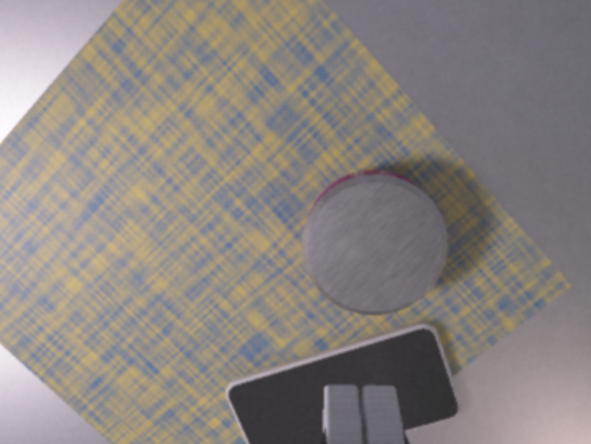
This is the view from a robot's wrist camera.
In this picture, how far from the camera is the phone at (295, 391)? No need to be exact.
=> It's 33 centimeters away.
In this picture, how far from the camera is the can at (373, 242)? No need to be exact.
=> It's 28 centimeters away.
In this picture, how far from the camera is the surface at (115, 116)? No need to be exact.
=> It's 31 centimeters away.
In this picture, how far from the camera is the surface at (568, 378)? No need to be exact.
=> It's 32 centimeters away.
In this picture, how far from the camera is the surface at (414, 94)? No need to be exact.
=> It's 29 centimeters away.
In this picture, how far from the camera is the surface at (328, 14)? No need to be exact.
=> It's 29 centimeters away.
